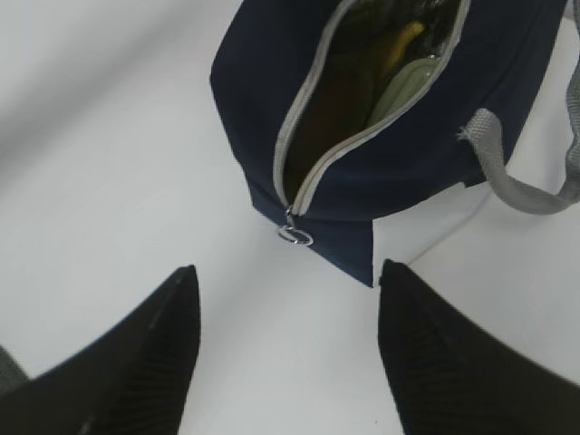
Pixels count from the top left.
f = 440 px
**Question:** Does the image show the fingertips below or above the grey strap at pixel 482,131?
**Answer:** In the image, the fingertips are below the grey strap at pixel 482,131.

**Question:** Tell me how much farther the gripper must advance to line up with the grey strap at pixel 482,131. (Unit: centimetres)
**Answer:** About 11 cm along the axis.

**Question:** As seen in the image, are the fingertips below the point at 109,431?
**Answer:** No.

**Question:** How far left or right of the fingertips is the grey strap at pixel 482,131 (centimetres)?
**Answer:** Should be 10 cm to the right.

